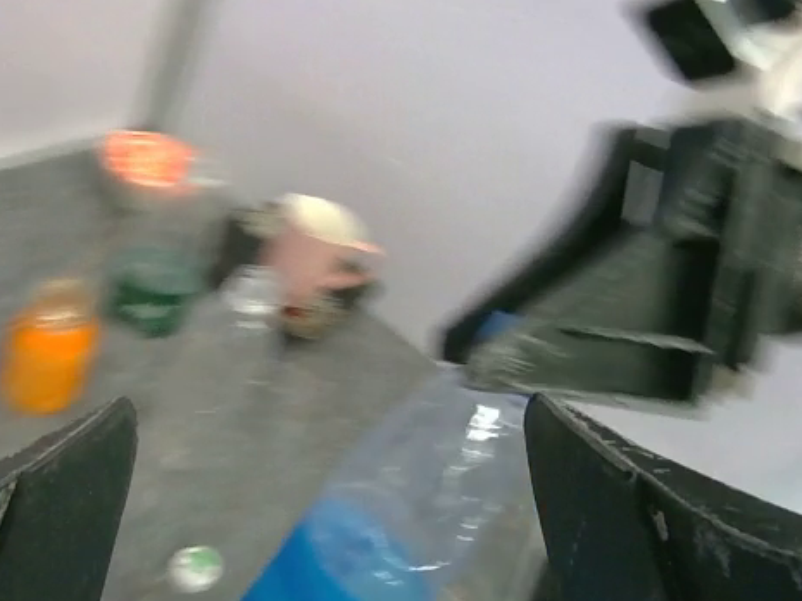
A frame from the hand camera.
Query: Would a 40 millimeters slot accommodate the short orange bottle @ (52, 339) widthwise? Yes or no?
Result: no
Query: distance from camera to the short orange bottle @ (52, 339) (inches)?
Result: 20.0 inches
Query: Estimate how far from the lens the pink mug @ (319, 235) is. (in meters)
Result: 0.732 meters
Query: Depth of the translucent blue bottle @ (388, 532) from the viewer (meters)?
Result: 0.249 meters
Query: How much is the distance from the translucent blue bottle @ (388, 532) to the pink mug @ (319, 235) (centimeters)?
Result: 51.5 centimeters
